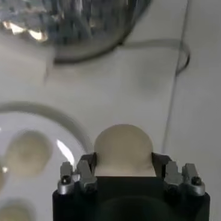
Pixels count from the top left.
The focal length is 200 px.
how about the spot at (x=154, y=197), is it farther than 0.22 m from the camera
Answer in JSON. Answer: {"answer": false}
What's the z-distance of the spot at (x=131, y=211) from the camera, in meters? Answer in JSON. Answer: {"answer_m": 0.122}
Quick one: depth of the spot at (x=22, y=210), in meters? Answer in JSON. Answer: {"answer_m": 0.440}
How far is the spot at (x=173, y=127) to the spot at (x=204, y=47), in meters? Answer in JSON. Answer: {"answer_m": 0.249}
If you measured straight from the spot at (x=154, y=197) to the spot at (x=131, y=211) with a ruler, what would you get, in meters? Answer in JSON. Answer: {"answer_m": 0.024}
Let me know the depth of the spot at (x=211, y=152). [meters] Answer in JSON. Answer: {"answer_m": 0.610}
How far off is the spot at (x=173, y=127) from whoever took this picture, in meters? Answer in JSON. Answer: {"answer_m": 0.577}
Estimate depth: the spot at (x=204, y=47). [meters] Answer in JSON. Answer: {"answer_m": 0.563}
